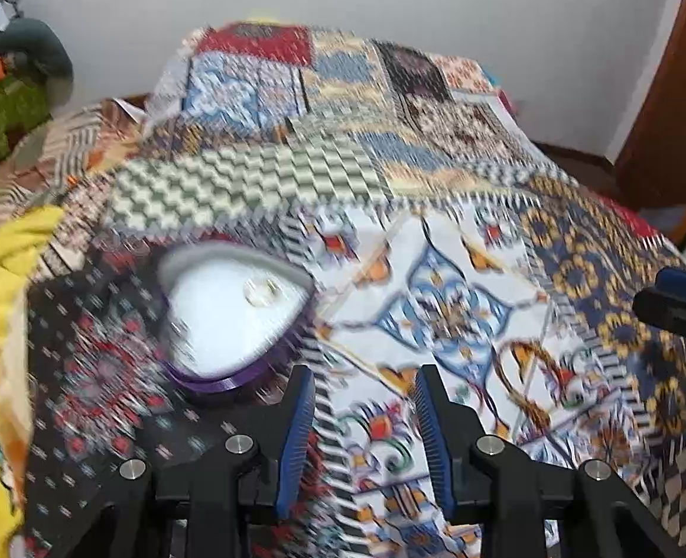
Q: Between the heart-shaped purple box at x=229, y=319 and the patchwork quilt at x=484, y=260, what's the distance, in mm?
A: 199
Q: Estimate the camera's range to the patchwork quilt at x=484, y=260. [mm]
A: 279
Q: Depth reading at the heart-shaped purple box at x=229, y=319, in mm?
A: 202
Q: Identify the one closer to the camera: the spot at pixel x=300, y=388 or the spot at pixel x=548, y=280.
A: spot at pixel x=300, y=388
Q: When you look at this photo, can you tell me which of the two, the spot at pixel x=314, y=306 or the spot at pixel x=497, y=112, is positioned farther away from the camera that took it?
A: spot at pixel x=497, y=112
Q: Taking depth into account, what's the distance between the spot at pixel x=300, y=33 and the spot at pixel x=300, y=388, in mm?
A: 808
